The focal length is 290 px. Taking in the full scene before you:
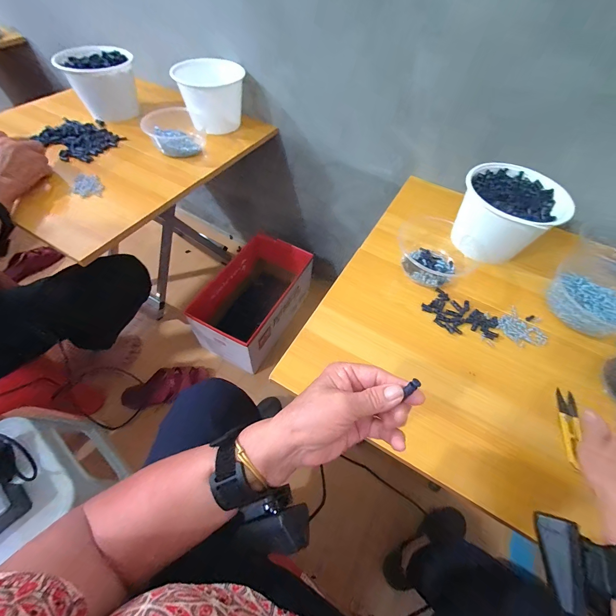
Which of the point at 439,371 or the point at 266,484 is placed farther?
the point at 439,371

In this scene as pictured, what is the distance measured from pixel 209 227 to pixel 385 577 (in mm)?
1243

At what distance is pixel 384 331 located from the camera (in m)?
0.466

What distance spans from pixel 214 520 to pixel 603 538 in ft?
1.117

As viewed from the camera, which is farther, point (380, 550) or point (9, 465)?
point (380, 550)

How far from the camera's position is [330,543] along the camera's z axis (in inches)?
28.65

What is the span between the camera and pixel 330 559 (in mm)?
710

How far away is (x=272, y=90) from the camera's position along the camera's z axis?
767 mm

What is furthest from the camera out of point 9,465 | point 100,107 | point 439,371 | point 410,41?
point 100,107

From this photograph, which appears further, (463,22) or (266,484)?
(463,22)

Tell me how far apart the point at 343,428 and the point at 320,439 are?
0.020 m

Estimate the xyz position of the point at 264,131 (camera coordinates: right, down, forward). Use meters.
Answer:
(-0.122, -0.494, 0.816)

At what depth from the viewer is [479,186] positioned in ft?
1.663

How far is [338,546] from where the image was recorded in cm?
72.2

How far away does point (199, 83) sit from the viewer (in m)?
0.705

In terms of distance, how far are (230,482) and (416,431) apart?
259 mm

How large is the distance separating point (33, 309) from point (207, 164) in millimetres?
488

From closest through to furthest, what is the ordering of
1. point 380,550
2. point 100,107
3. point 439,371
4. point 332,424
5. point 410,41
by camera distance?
point 332,424, point 439,371, point 410,41, point 380,550, point 100,107

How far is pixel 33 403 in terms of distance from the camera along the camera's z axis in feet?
2.207

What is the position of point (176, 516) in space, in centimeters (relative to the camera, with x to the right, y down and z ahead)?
(-10.9, 17.4, 24.2)

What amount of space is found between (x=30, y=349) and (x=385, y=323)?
0.726 metres

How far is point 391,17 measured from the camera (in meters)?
0.544

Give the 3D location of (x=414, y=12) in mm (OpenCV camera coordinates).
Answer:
(192, -532, 524)
